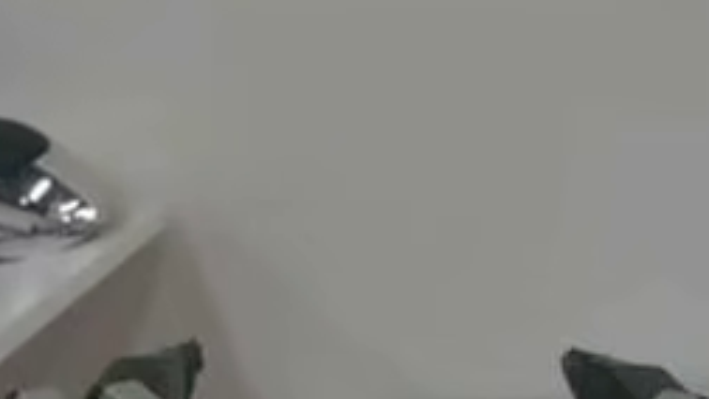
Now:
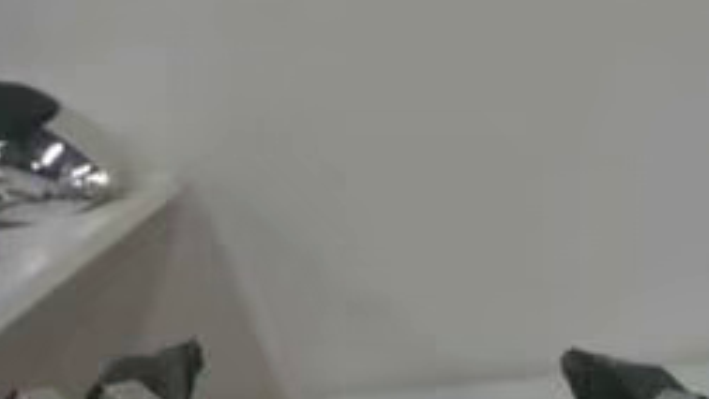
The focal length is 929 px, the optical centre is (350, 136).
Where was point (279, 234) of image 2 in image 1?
[264, 268]
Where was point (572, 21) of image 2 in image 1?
[549, 62]
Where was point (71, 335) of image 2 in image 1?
[58, 366]
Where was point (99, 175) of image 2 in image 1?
[87, 210]
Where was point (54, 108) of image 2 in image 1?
[44, 144]
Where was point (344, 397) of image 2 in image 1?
out of view
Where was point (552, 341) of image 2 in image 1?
[531, 374]
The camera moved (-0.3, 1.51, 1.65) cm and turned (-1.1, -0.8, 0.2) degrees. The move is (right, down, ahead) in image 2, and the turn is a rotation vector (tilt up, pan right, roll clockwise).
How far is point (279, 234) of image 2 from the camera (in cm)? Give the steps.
Match in image 1: (264, 268)
Lens distortion: small
With the camera's turn undone = (264, 268) rotated by (1.1, 0.8, -0.2) degrees = (278, 250)
Parallax in y = 250 - 234 = 16 px
Pixels from centre = 250 - 136 = 114 px
Depth = (focal length * move down - pixels from centre * move ahead) / parallax = (929 * 1.51 - 114 * 1.65) / 16 = (1402.79 - 188.1) / 16 = 1214.69 / 16 = 75.9 cm
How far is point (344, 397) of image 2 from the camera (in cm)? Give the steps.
Match in image 1: out of view, so can't triangulate
Depth by eye ~ 75.4 cm
